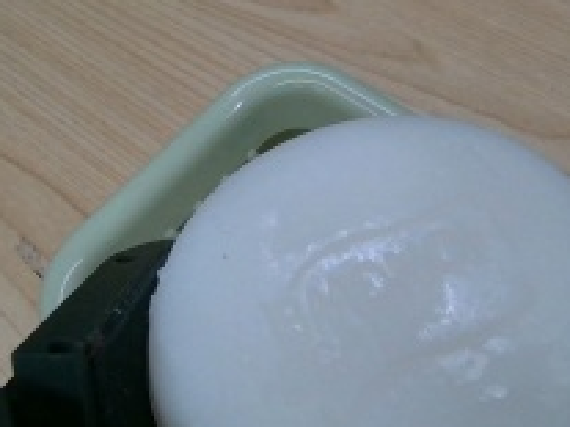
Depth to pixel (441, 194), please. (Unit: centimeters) 7.5
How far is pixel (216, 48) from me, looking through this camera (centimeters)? 19.0
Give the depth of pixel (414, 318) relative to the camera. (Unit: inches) 2.7
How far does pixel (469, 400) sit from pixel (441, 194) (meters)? 0.026
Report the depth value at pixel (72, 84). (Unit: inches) 7.6
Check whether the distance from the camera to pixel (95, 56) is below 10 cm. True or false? false
